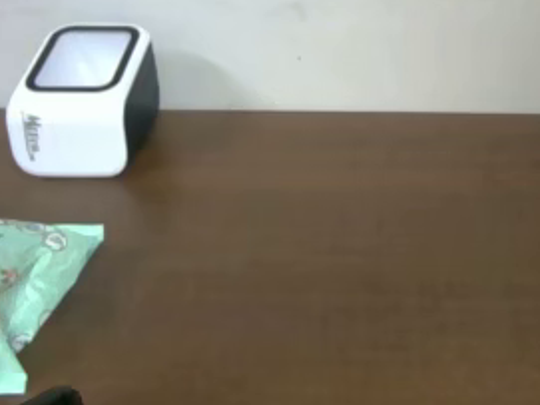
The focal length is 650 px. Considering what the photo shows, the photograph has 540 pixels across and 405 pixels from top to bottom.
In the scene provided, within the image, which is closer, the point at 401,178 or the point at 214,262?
the point at 214,262

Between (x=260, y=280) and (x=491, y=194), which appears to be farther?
(x=491, y=194)

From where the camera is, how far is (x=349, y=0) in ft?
1.893

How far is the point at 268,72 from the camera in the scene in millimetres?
627

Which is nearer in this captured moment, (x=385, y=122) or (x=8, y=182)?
(x=8, y=182)

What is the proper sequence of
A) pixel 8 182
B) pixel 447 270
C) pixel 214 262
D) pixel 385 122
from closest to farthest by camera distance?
1. pixel 447 270
2. pixel 214 262
3. pixel 8 182
4. pixel 385 122

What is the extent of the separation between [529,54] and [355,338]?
0.359 metres

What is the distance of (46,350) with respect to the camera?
37.7 centimetres

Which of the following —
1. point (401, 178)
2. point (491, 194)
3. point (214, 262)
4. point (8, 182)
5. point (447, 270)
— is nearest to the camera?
point (447, 270)

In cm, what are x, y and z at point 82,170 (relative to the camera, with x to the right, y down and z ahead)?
(-14.2, -2.5, 54.3)

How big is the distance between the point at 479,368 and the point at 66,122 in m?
0.357

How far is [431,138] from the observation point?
56.4 centimetres

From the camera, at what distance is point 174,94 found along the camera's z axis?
65.7 centimetres

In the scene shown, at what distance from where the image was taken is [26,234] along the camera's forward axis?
1.303 feet

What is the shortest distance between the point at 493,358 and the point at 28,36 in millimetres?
523

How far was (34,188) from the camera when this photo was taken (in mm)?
541

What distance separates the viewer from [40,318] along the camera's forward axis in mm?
388

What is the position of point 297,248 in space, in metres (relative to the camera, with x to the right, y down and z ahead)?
(0.020, 0.030, 0.436)

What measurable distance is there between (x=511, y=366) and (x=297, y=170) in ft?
0.850

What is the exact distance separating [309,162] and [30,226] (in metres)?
0.222

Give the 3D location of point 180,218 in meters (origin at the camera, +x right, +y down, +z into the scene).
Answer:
(-0.061, 0.011, 0.484)

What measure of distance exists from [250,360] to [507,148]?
1.026 feet

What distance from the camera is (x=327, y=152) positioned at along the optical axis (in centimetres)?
55.5
